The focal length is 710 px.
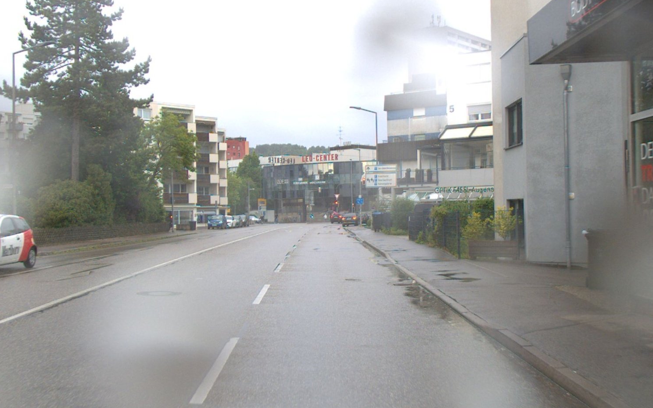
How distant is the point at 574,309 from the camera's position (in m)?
10.0

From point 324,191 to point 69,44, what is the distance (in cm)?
1945

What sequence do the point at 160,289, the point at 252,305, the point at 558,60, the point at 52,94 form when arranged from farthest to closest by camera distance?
the point at 52,94
the point at 160,289
the point at 252,305
the point at 558,60

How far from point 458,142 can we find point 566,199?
111 ft

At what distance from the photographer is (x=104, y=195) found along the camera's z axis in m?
42.3

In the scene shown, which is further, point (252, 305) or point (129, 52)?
point (129, 52)

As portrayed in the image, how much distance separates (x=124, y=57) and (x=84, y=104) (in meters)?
3.55

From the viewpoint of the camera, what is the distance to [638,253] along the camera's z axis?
9.16 meters

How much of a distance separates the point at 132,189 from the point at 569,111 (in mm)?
33931

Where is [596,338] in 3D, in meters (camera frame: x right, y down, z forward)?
(2.84, 1.35, 7.49)

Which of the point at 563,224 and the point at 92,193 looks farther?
the point at 92,193

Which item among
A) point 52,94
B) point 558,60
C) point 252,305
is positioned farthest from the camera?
point 52,94

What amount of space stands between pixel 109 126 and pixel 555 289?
3627 cm

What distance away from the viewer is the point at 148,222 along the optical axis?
52.5 metres

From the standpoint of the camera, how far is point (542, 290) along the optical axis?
1234cm

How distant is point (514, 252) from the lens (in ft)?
68.0

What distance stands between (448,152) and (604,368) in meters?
48.0

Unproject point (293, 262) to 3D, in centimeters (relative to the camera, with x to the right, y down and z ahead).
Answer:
(-96, 160, 2043)

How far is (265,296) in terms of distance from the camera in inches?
486

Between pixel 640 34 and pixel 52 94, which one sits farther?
pixel 52 94

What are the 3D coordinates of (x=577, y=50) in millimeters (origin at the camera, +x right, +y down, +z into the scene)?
(3242, -1887, 9180)

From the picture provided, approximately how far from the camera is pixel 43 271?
59.5 feet

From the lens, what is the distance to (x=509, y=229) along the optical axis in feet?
68.6
